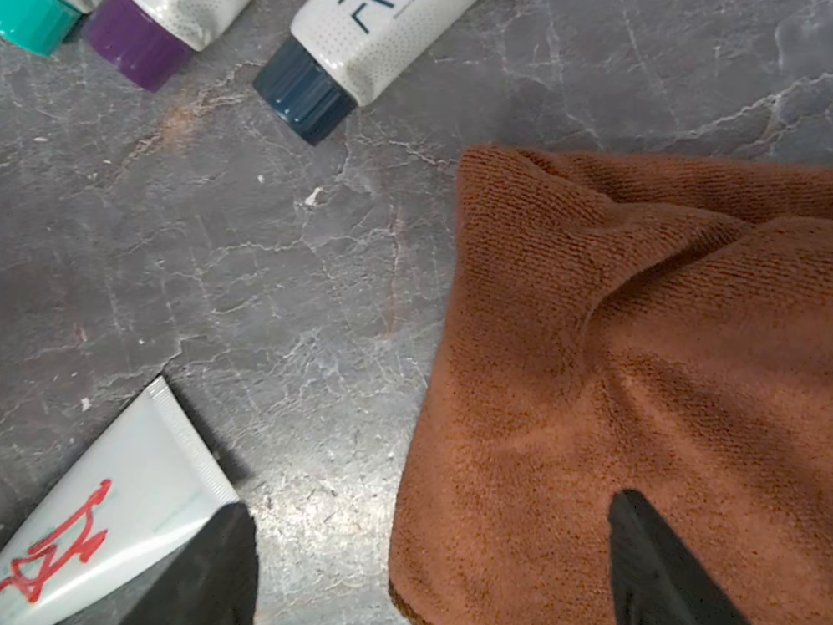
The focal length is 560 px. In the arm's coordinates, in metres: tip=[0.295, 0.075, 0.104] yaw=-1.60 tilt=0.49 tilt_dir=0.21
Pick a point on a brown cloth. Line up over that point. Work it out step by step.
Brown cloth: at (722, 355)
Going straight down, the gripper lands at: (462, 423)
Error right in the image ≈ 0.072 m
Error up in the image ≈ 0.020 m
Image right, in the arm's axes = (cos(yaw), sin(yaw)) = (cos(-1.60), sin(-1.60)) = (-0.029, -1.000)
Image up, in the arm's axes = (-sin(yaw), cos(yaw)) = (1.000, -0.029)
Move = error right × image right + error up × image up = 0.072 × (-0.029, -1.000) + 0.020 × (1.000, -0.029) = (0.018, -0.073) m
Goal = tip + move = (0.295, 0.075) + (0.018, -0.073) = (0.313, 0.002) m
Distance to move = √(0.018² + (-0.073)²) = 0.075 m
Lined up to begin with (within 0.02 m)? 0.075 ≥ 0.02, so no
